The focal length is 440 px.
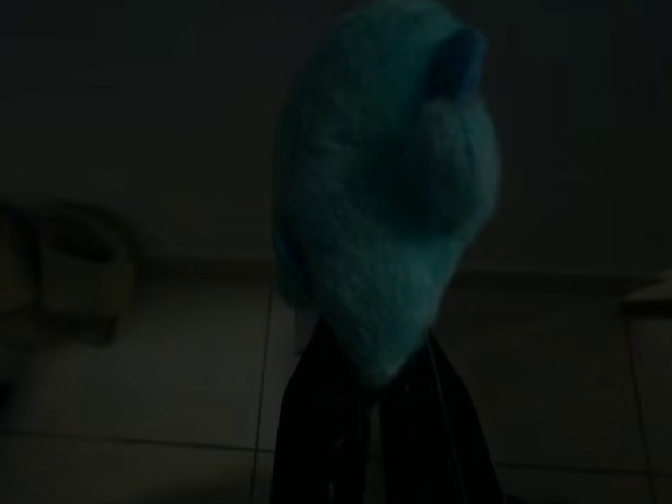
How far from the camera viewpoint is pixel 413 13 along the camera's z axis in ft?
0.271

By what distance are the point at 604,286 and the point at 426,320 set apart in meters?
0.777

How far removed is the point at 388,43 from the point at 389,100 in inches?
0.51

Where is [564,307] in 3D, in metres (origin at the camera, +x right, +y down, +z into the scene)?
(0.375, 0.091, 0.707)

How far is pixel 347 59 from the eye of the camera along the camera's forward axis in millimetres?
83

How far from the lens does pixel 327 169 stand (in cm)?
7.5

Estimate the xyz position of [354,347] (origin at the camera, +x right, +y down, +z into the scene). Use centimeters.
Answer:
(0.3, 1.5, 6.9)

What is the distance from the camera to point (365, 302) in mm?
66

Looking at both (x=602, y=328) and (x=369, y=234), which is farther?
(x=602, y=328)

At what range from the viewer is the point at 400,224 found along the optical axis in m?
0.069

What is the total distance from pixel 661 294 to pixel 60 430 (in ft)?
3.395

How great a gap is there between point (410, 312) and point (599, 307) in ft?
2.540

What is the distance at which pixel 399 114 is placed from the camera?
0.076 m

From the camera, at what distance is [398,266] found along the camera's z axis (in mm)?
66

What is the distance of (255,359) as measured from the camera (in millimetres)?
692

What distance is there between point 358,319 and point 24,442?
0.894m

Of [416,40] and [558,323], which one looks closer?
[416,40]

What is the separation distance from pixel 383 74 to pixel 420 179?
2.4 cm

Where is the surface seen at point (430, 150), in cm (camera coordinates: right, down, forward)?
(1.5, -1.6, 6.8)

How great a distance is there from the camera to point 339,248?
0.232ft

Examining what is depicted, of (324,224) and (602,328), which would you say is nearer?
(324,224)
